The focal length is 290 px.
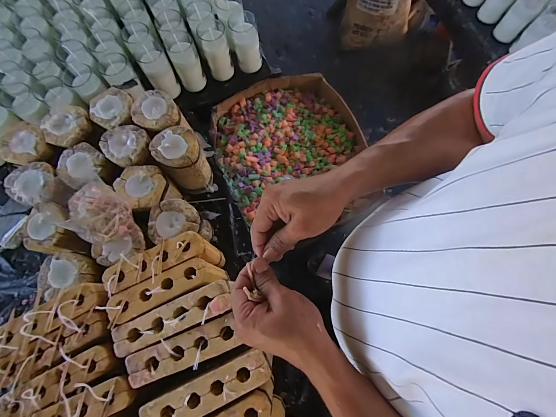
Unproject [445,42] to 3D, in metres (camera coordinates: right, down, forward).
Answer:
(0.843, -0.834, 1.456)

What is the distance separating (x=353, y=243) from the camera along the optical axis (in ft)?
1.20

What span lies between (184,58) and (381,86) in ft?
4.35

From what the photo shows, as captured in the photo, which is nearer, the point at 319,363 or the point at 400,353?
the point at 400,353

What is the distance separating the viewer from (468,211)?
222 mm

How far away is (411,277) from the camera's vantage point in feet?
0.84

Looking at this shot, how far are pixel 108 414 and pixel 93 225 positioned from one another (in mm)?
285

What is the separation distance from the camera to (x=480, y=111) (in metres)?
0.33

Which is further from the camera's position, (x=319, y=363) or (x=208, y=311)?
(x=208, y=311)

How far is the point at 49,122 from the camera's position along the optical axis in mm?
586

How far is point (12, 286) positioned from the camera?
649mm

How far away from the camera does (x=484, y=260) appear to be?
0.20 metres

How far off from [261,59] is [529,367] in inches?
31.69

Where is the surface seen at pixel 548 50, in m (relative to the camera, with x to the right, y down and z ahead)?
(0.244, -0.143, 0.262)

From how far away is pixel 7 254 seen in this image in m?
0.66

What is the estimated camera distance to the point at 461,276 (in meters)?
0.21

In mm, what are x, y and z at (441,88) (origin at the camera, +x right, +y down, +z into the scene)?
(901, -661, 1591)

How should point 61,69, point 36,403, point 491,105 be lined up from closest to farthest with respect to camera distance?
point 491,105 → point 36,403 → point 61,69

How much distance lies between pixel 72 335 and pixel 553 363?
21.52 inches

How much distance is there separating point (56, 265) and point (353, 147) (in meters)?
0.73

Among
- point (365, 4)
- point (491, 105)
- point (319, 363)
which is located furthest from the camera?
point (365, 4)

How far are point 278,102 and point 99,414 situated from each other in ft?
2.56

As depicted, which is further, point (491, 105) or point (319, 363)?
point (491, 105)
